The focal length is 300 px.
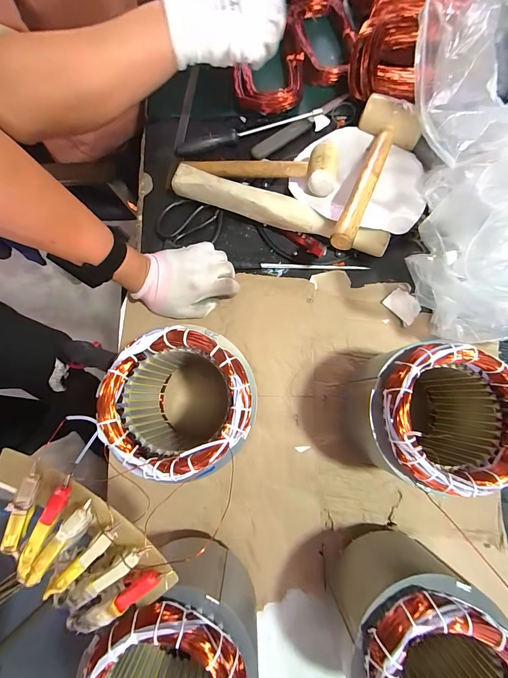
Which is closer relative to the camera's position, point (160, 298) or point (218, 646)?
point (218, 646)

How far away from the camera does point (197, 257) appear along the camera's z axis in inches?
17.28

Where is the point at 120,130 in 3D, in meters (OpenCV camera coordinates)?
(-0.307, -0.481, 0.719)

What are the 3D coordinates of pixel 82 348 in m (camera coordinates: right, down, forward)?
(-0.196, 0.011, 0.352)

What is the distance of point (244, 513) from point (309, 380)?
0.662 feet

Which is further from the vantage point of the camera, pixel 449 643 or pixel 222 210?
pixel 222 210

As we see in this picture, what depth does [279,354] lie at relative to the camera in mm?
451

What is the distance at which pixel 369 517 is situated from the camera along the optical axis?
40.5cm

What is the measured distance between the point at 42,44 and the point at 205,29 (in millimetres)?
201

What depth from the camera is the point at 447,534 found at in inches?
15.67

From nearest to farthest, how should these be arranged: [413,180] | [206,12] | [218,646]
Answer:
[218,646]
[206,12]
[413,180]

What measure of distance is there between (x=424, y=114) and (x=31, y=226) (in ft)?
1.459

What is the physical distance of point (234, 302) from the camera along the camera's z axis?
18.52 inches

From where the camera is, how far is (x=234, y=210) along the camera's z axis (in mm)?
483

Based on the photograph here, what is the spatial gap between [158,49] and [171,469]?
20.14 inches

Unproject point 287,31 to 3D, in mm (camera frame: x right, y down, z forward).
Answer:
(63, -556, 559)

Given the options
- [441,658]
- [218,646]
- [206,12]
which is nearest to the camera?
[218,646]

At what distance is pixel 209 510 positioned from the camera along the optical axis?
16.13 inches

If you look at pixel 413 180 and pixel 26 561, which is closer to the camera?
pixel 26 561

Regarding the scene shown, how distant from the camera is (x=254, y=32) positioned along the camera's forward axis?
40.9 centimetres

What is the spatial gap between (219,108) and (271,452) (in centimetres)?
57.8

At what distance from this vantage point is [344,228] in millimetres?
381

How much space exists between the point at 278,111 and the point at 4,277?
136.1cm
